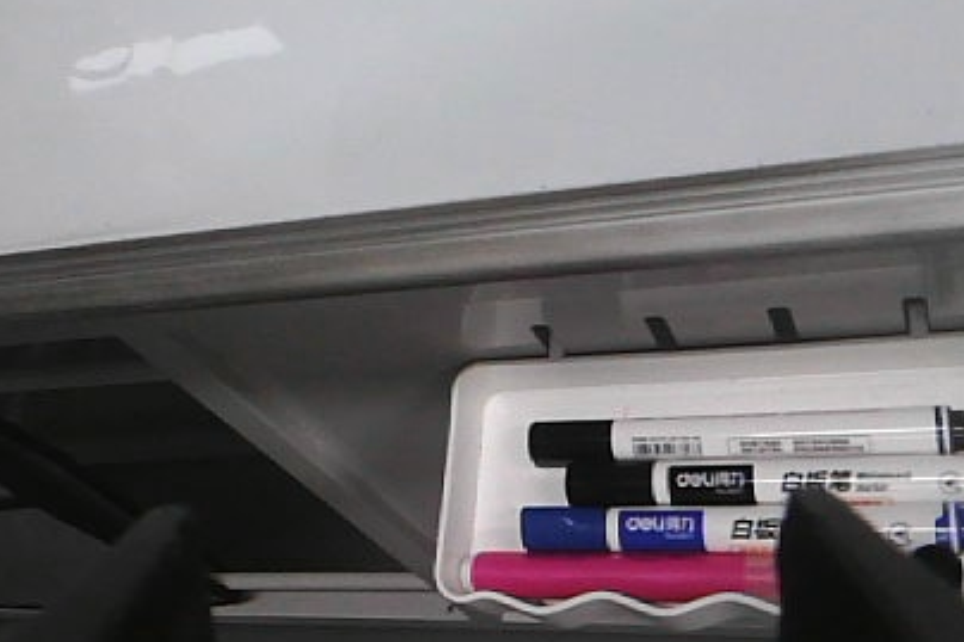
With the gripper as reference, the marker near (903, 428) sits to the right.
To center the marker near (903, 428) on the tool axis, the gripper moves 13.4cm to the right and 10.7cm down.
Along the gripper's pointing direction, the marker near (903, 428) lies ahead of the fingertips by 22.9cm.
